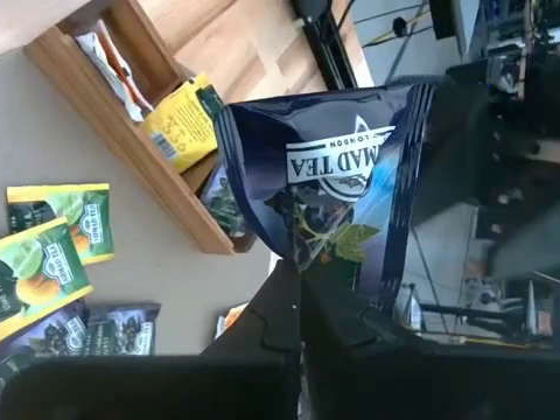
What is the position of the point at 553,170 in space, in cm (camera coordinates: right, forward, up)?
(11.8, 16.8, 1.7)

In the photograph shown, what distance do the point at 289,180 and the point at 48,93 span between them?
0.879 ft

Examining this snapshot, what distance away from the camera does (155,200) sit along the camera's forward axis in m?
0.360

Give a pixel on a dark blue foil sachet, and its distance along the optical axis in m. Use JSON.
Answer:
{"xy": [328, 186], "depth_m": 0.103}

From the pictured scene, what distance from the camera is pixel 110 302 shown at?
31.9 cm

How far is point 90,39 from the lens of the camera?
0.237 metres

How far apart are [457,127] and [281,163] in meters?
0.102

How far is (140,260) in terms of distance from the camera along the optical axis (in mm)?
344

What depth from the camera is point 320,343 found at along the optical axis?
76mm

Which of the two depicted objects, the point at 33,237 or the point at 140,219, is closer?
the point at 33,237

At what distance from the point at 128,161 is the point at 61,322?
142mm

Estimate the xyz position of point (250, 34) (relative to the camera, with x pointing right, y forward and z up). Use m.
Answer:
(-0.039, 0.483, 0.225)

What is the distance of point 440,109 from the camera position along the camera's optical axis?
172 millimetres

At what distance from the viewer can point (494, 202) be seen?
7.16 inches

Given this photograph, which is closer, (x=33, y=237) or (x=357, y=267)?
(x=357, y=267)

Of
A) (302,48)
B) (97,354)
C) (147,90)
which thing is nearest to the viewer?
(97,354)

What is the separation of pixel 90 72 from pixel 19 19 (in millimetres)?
75

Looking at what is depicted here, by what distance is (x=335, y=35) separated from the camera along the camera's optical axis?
633 millimetres

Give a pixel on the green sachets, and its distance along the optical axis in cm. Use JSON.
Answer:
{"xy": [43, 252], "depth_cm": 26.7}
